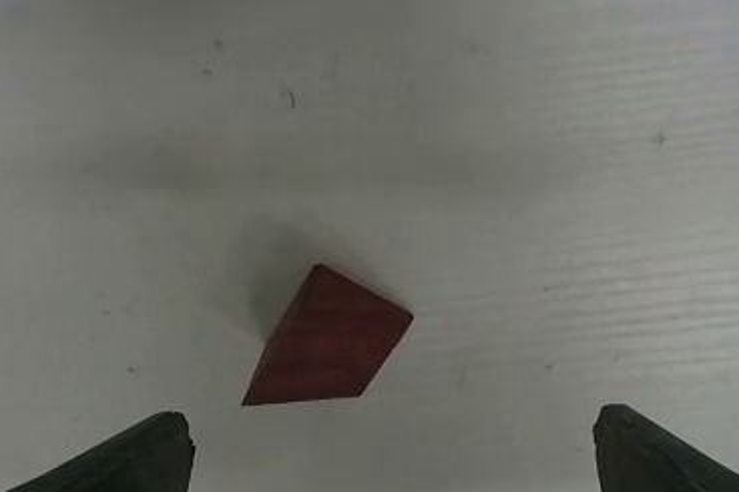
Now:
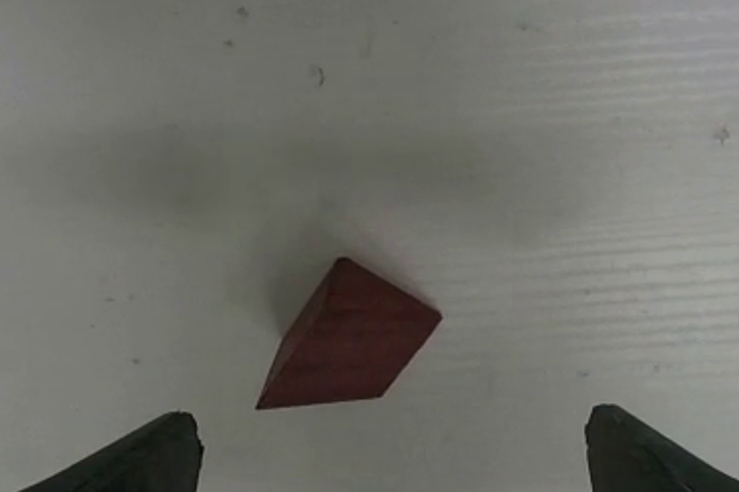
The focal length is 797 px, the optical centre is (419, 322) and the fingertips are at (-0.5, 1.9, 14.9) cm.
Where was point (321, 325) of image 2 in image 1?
[301, 326]
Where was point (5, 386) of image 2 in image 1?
[4, 397]
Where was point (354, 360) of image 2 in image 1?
[333, 359]
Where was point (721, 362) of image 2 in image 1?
[675, 350]
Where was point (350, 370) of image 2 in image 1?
[330, 369]
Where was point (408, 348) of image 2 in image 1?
[384, 347]
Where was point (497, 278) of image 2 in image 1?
[463, 278]
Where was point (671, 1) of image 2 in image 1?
[605, 20]
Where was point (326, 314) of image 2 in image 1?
[304, 316]
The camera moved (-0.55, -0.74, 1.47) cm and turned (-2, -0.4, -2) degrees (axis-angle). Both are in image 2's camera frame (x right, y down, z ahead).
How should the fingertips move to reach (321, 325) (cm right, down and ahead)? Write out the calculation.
In image 1: (301, 326)
Lens distortion: small
Corrected for the turn = (301, 326) rotated by (2, 0.4, 2) degrees = (307, 294)
Parallax in y = 294 − 325 = -31 px
Pixels from centre = 294 − 322 = -28 px
Depth = (focal length × move down − pixels from centre × move ahead) / parallax = (797 × (-0.74) − (-28) × 1.47) / (-31) = (-589.78 − (-41.16)) / (-31) = -548.62 / (-31) = 17.7 cm
Right of the camera = (x − centre x) × depth / focal length = (321 − 419) × 17.7 / 797 = -2.2 cm
Down from the camera = (y − centre y) × depth / focal length = (325 − 322) × 17.7 / 797 = 0.1 cm
Offset = (right, down, depth) − fingertips = (-2.2, 0.1, 17.7) − (-0.5, 1.9, 14.9) = (-1.7, -1.8, 2.8) cm
Between the fingers? no
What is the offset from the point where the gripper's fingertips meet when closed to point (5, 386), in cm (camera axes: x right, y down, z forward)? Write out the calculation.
In image 1: (4, 397)
Lens distortion: small
Corrected for the turn = (4, 397) rotated by (2, 0.4, 2) degrees = (10, 354)
Parallax in y = 354 − 386 = -32 px
Pixels from centre = 354 − 322 = 32 px
Depth = (focal length × move down − pixels from centre × move ahead) / parallax = (797 × (-0.74) − 32 × 1.47) / (-32) = (-589.78 − 47.04) / (-32) = -636.82 / (-32) = 19.9 cm
Right of the camera ≈ -10.5 cm
Down from the camera ≈ 1.6 cm
Offset = (right, down, depth) − fingertips = (-10.5, 1.6, 19.9) − (-0.5, 1.9, 14.9) = (-10.0, -0.3, 5.0) cm
Between the fingers? no
